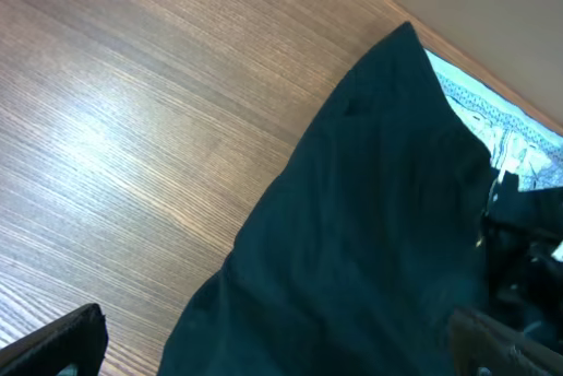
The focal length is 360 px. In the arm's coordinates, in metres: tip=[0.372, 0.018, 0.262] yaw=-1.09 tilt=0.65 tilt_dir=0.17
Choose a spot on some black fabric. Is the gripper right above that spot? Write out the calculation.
Black fabric: pixel (321, 309)
Spot straight below the gripper: (220, 273)
Error right in the image: about 0.098 m
Error up in the image: about -0.035 m
Image right, in the arm's axes = (cos(yaw), sin(yaw)) = (cos(-1.09), sin(-1.09)) = (0.462, -0.887)
Image up, in the arm's axes = (-sin(yaw), cos(yaw)) = (0.887, 0.462)
Move = error right * image right + error up * image up = 0.098 * (0.462, -0.887) + (-0.035) * (0.887, 0.462) = (0.014, -0.103) m
Goal = tip + move = (0.372, 0.018) + (0.014, -0.103) = (0.386, -0.085) m
Length of the move = sqrt(0.014^2 + (-0.103)^2) = 0.104 m
Lined up (within 0.02 m)? 0.104 >= 0.02, so no
